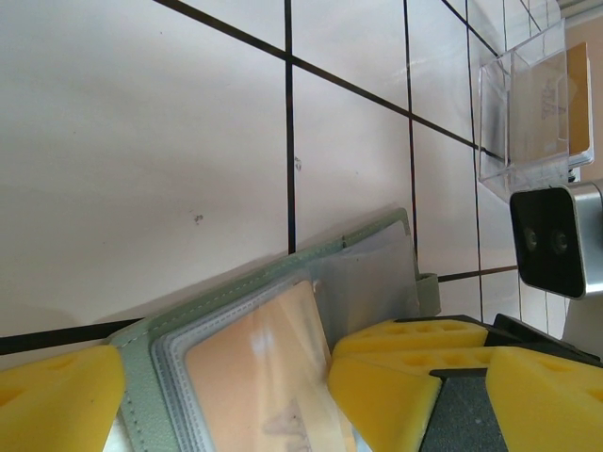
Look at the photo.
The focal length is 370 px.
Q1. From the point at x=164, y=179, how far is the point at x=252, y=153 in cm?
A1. 3.7 centimeters

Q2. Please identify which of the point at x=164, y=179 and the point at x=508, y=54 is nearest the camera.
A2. the point at x=164, y=179

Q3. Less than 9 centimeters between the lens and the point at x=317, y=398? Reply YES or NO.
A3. NO

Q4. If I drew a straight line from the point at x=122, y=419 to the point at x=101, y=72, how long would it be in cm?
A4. 9.6 centimeters

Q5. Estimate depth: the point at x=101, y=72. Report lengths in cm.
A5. 10.2 centimeters

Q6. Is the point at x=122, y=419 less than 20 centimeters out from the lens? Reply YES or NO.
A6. YES

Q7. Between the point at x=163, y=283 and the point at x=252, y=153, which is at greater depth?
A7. the point at x=252, y=153

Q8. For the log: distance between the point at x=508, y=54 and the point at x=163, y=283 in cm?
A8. 33.6 centimeters

